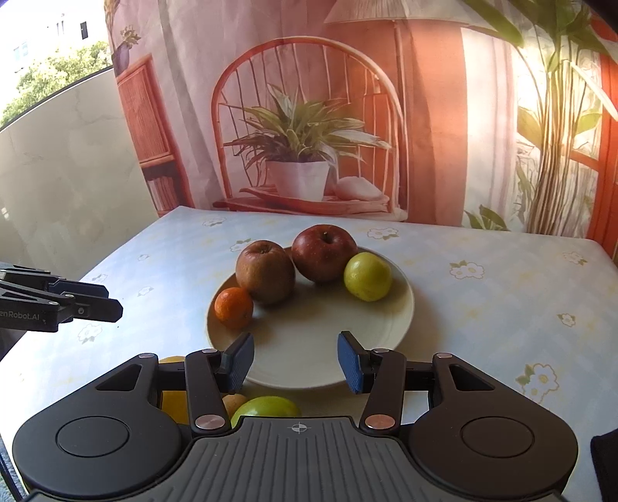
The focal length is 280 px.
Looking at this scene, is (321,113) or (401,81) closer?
(401,81)

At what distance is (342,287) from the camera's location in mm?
301

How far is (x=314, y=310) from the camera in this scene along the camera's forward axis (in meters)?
0.283

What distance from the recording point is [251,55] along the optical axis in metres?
0.430

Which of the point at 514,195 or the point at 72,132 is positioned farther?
the point at 72,132

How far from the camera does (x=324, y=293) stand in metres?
0.300

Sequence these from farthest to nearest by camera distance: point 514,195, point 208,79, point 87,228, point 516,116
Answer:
point 87,228 → point 208,79 → point 514,195 → point 516,116

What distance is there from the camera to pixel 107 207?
893 mm

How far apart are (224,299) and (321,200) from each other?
0.364 meters

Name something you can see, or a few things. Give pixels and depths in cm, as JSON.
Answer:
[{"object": "small green fruit", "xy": [368, 276], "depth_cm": 25.7}, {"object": "red apple", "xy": [323, 252], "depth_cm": 28.1}, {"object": "brownish apple", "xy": [265, 271], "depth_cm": 27.2}, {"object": "cream plate", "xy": [309, 355], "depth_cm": 23.7}, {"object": "orange", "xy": [234, 308], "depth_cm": 25.8}]

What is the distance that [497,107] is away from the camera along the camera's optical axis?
0.324 metres

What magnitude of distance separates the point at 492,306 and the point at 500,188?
0.290 metres

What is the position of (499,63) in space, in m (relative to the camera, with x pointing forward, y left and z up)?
(0.275, -0.317, 0.321)

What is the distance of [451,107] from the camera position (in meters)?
0.364

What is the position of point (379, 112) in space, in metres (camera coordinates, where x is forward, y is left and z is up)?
(0.418, -0.139, 0.262)

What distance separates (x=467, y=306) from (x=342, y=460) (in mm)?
263

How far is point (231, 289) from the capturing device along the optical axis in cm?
27.0

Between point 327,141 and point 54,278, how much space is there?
0.469m
